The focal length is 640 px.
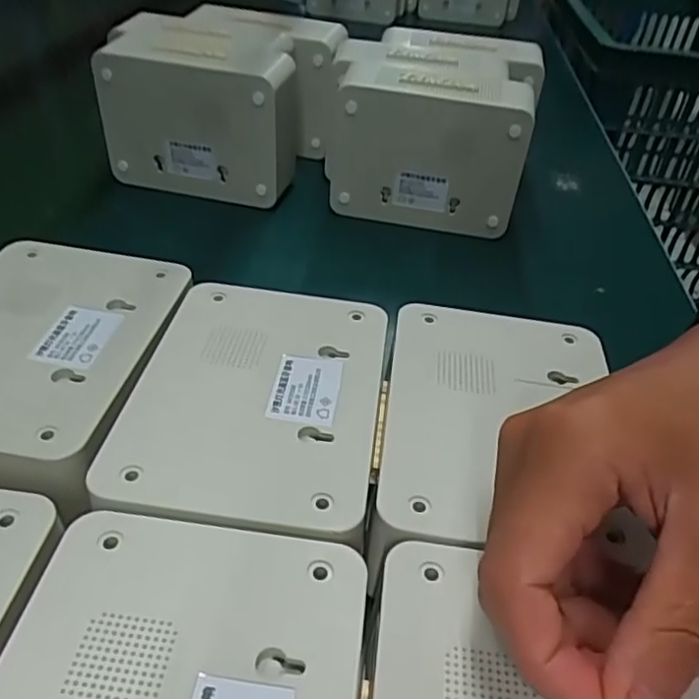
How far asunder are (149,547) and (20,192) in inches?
48.19

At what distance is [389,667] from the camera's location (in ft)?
0.633

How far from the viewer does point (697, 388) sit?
0.189 meters

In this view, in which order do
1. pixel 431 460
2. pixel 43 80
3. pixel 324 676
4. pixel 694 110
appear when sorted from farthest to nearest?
pixel 43 80
pixel 694 110
pixel 431 460
pixel 324 676

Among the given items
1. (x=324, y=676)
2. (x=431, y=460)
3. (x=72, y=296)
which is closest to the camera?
(x=324, y=676)

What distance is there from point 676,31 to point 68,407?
3.930 feet

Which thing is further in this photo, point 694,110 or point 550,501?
point 694,110

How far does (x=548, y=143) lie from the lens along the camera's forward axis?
56.4 cm

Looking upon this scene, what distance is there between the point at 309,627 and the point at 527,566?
7.5 centimetres

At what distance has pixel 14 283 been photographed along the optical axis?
1.046 ft

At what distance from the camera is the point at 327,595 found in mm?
209

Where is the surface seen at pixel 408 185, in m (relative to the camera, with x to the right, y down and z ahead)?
(0.044, -0.122, 0.477)

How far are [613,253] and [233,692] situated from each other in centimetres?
57.9

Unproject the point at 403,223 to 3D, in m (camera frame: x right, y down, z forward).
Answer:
(0.042, -0.098, 0.501)

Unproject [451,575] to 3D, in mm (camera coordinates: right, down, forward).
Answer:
(35, 77, 217)

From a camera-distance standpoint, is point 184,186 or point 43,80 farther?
point 43,80

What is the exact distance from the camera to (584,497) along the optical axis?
0.549ft

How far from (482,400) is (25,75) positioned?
116.9 cm

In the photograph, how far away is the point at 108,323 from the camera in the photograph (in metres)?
0.302

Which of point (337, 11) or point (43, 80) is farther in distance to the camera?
point (43, 80)

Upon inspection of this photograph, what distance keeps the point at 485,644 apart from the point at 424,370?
0.421 feet

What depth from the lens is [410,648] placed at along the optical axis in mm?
197

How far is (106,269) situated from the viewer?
0.334 metres
